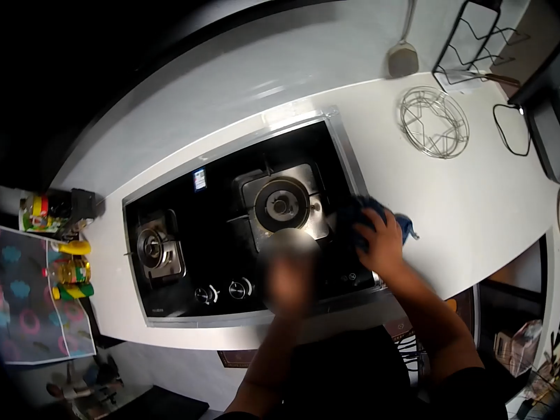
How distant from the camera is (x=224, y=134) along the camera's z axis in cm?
58.3

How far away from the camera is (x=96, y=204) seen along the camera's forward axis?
66.1 cm

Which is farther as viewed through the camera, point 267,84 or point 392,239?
point 267,84

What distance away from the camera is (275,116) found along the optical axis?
1.785 feet

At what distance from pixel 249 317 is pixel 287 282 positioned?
192 mm

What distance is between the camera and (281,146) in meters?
0.514

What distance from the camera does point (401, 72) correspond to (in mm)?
390

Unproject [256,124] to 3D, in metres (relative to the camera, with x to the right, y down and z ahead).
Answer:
(-0.066, -0.236, 0.563)

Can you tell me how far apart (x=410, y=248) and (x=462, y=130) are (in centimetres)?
35.7

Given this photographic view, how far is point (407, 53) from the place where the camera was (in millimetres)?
347

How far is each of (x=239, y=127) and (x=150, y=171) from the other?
1.138 ft

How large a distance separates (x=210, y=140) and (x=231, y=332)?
0.552 m

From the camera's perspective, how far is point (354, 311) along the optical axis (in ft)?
1.458

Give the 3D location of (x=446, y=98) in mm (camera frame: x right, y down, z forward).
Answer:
(429, -295, 381)

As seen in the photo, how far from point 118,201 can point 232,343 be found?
659mm

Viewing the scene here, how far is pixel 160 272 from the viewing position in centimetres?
54.6

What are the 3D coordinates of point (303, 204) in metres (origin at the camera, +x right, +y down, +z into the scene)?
(0.049, -0.011, 0.454)

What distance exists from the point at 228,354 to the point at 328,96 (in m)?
1.627

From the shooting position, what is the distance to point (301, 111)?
53.6 centimetres
